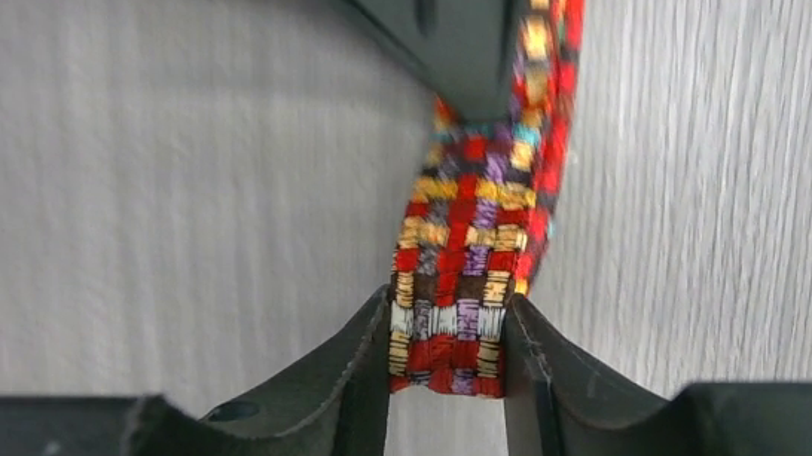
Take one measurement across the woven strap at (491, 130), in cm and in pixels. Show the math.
Actual size ~ 3.9 cm
Edge pixels: (437, 116), (566, 151)
Size in the image = sqrt((566 - 437)**2 + (151 - 116)**2) = 134 px
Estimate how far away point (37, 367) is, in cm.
20.2
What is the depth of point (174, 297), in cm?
19.5
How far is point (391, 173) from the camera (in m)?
0.18
